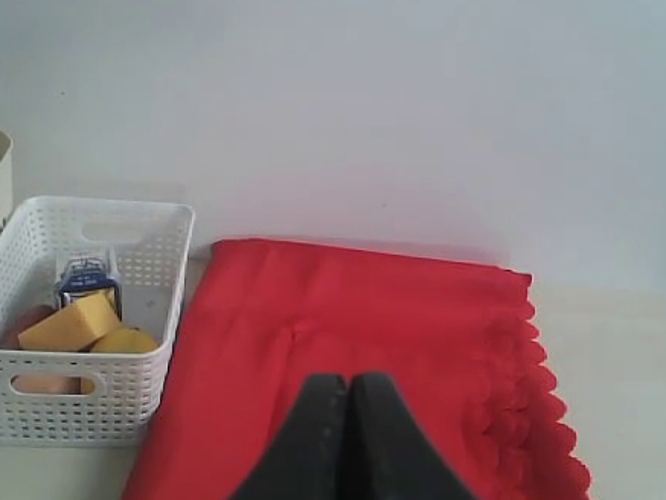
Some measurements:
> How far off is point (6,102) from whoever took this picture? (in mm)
686
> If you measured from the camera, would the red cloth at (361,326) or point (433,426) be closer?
point (433,426)
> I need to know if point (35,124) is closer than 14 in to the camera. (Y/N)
N
